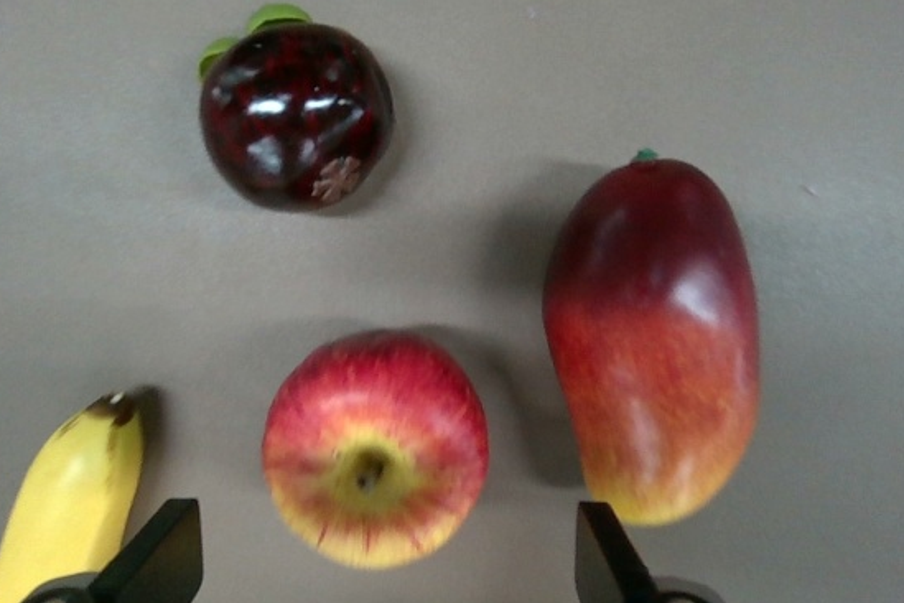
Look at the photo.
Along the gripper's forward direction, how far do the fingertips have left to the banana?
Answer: 56 mm
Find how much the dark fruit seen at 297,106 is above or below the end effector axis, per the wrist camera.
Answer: Up: 115 mm
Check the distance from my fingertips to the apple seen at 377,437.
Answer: 30 mm
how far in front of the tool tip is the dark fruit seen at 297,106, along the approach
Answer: 30 mm
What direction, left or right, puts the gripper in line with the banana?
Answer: Left
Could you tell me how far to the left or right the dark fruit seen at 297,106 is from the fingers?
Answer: Left: 28 mm
